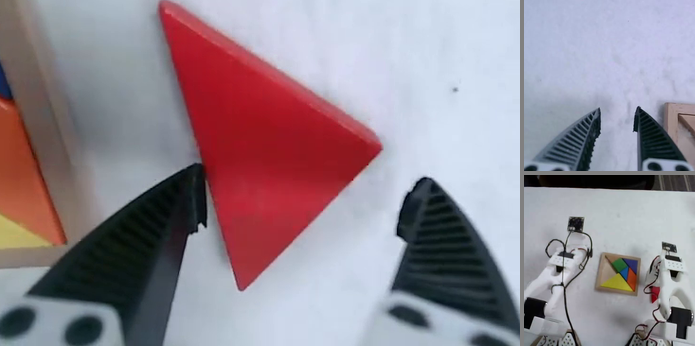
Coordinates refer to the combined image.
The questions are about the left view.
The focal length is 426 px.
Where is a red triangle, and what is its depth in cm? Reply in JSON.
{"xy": [265, 148], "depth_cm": 11.8}
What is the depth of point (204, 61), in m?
0.108
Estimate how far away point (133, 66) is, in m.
0.117
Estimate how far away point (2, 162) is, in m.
0.121
